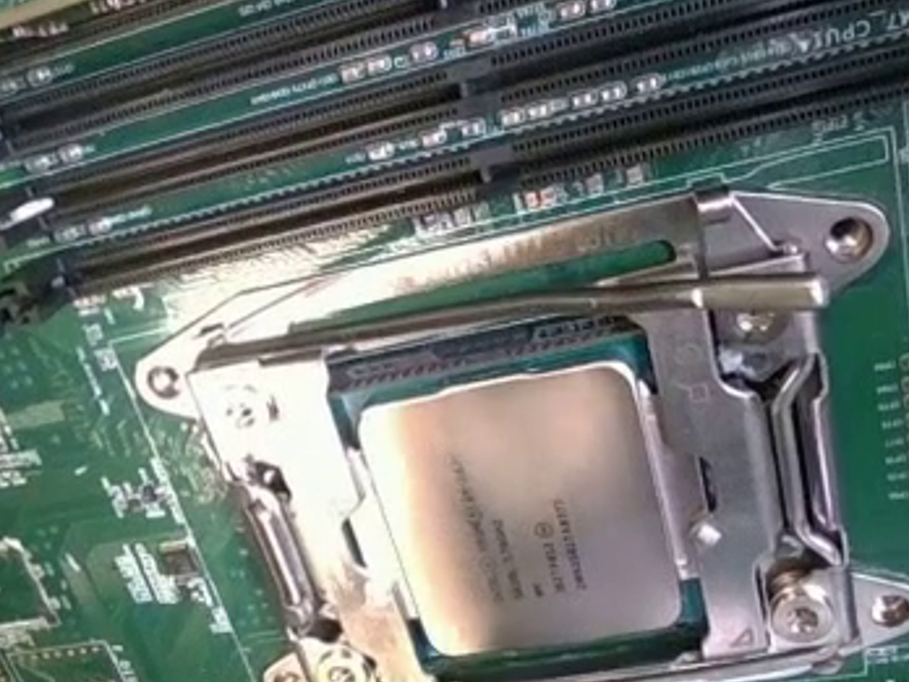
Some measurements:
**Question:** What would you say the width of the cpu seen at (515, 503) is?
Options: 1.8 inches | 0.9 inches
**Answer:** 1.8 inches

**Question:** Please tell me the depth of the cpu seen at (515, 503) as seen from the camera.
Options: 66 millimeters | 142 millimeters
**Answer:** 142 millimeters

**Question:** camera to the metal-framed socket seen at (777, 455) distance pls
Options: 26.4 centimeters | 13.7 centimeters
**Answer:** 13.7 centimeters

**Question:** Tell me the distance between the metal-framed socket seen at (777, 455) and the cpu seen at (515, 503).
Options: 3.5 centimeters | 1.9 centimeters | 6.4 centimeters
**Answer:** 3.5 centimeters

